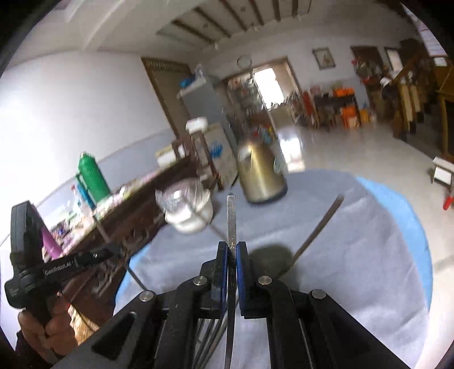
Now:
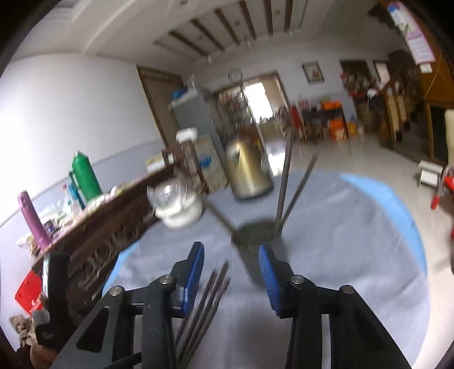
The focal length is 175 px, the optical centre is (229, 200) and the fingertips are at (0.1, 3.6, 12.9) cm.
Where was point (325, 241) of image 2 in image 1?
[338, 260]
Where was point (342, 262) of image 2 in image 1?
[353, 287]
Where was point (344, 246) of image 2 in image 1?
[357, 268]
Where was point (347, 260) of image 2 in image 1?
[358, 285]
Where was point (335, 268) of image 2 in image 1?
[346, 293]
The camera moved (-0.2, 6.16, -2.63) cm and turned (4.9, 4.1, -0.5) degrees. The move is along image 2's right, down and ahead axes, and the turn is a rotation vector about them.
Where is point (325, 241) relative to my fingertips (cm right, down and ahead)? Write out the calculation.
Same point in image 1: (338, 260)
Lens distortion: too large to triangulate
Depth ≈ 30.6 cm
Right of the camera ≈ 19.2 cm
Down from the camera ≈ 8.4 cm
From the fingertips = (right, down, depth) − fingertips = (19.2, 8.4, 30.6) − (0.1, 3.6, 12.9) = (19.1, 4.8, 17.7) cm
Between the fingers? no
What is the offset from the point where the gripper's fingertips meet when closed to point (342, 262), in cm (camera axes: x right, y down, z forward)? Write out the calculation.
Same point in image 1: (353, 287)
Lens distortion: too large to triangulate
Depth ≈ 24.3 cm
Right of the camera ≈ 19.6 cm
Down from the camera ≈ 10.8 cm
From the fingertips = (right, down, depth) − fingertips = (19.6, 10.8, 24.3) − (0.1, 3.6, 12.9) = (19.5, 7.2, 11.4) cm
Between the fingers? no
